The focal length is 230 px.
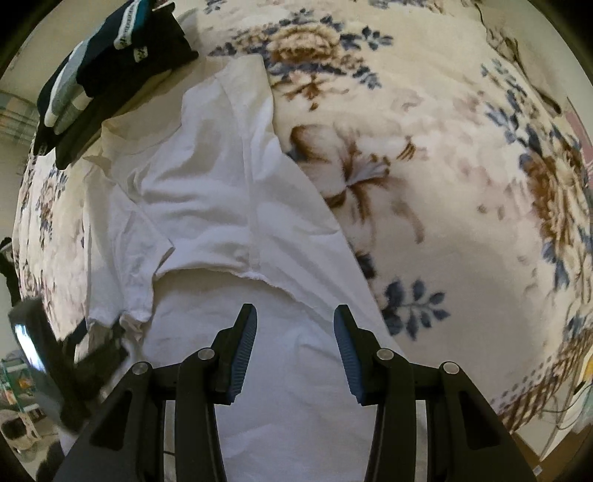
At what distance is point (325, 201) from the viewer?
0.718 feet

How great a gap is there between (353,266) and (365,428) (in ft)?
0.608

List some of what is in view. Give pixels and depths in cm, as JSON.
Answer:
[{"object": "floral blanket", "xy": [463, 185], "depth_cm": 19.5}]

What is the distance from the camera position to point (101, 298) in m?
0.220

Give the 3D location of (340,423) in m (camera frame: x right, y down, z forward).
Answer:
(0.051, 0.187, 0.193)

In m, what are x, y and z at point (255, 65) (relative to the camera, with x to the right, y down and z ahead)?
(-0.050, -0.242, 0.220)

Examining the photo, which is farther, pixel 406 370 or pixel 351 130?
pixel 351 130

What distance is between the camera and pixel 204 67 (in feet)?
0.780

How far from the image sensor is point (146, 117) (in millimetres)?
245

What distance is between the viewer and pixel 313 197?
207mm

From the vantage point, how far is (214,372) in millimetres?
68

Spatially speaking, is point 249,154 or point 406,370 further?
point 249,154

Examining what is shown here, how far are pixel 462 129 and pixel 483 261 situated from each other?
16.6 cm

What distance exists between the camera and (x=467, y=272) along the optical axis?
188 mm

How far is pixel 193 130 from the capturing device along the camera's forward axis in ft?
0.689

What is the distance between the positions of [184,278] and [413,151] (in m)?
0.288

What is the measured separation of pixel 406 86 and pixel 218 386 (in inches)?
13.64
